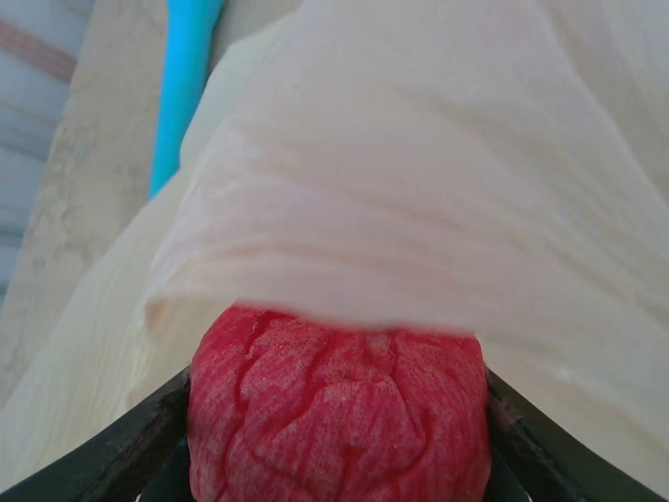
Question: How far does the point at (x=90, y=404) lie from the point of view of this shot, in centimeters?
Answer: That's 36.7 cm.

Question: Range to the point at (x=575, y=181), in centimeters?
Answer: About 21.0 cm from the camera.

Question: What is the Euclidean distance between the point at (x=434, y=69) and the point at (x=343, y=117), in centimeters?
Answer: Around 6.1 cm, point to point.

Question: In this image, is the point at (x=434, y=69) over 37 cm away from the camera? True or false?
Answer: False.

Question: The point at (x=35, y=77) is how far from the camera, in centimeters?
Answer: The camera is 50.3 cm from the point at (x=35, y=77).

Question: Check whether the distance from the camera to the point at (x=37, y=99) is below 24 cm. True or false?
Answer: False.

